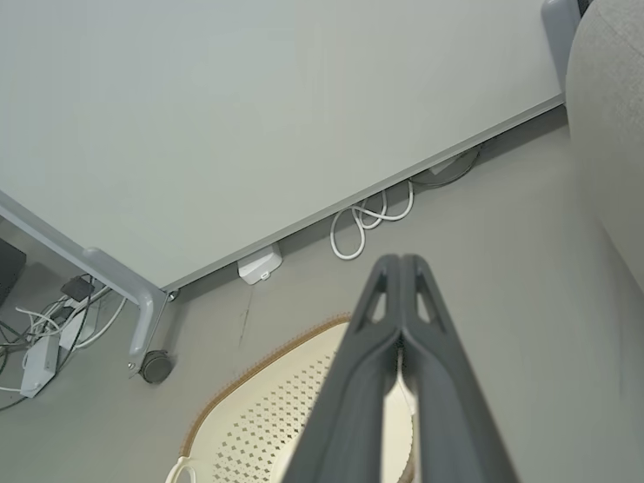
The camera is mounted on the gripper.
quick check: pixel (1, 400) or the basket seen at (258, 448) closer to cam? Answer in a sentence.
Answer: The closer one is the basket seen at (258, 448).
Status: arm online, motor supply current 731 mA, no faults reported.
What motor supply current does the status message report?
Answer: The reported motor supply current is 731 mA.
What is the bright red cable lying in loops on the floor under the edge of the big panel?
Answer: The looped cable on the floor there is white, not red.
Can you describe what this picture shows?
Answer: A grey gripper points down over a grey floor with a cream perforated basket with a brown rim, beside a large pale panel on a wheeled frame, with cables on the floor and a rounded grey object at the right.
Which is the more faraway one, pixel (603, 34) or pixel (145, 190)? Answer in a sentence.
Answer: I think pixel (145, 190).
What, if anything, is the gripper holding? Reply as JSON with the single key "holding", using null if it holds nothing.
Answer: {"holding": null}
